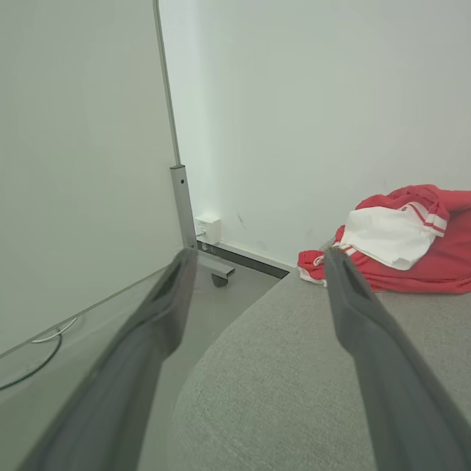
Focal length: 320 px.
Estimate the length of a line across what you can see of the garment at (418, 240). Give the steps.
Physical size: about 12.3 cm
Opposite edges: (418, 291), (420, 185)
Apparent size = sqrt((420 - 418)^2 + (291 - 185)^2) = 106 px
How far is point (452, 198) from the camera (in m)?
0.325
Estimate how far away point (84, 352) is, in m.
0.826
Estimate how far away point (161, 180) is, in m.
0.888
